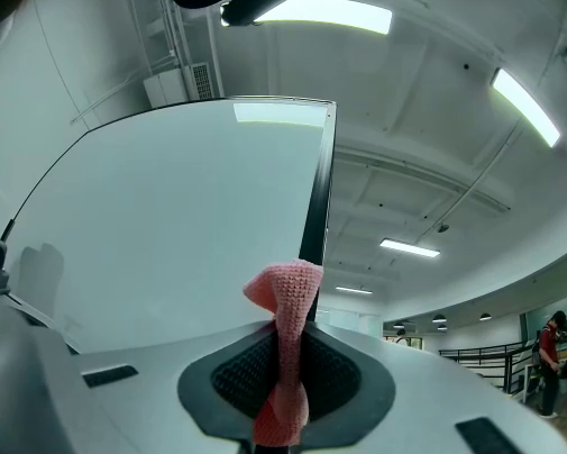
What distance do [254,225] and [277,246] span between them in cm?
3.4

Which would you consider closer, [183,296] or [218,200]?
[183,296]

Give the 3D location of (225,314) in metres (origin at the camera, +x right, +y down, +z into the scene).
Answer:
(-0.047, 0.068, 0.121)

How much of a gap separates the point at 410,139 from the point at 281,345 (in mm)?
2499

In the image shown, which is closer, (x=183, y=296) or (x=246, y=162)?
(x=183, y=296)

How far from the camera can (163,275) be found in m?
0.139

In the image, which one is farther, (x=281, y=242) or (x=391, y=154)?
(x=391, y=154)

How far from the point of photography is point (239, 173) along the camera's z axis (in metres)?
0.211

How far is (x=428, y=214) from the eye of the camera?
253.1 cm

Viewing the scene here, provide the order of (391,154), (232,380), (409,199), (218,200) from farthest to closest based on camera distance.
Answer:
(409,199)
(391,154)
(218,200)
(232,380)

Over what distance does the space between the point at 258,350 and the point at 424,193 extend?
323.0cm

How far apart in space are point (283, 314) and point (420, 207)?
11.294 feet

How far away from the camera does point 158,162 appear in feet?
0.776

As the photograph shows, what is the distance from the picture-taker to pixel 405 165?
6.000ft

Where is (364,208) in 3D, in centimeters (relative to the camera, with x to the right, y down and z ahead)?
(150.7, -36.4, 297.8)

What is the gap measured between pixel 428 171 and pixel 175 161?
2.652 m

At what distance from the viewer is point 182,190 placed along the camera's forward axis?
19.9 centimetres

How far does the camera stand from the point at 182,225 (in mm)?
170

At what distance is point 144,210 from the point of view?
184 millimetres

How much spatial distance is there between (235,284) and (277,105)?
390 mm

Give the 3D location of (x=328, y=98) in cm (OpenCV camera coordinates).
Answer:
(47.9, -144.7, 163.1)

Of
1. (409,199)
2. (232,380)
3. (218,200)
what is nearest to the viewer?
(232,380)

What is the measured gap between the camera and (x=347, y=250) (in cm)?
428.8
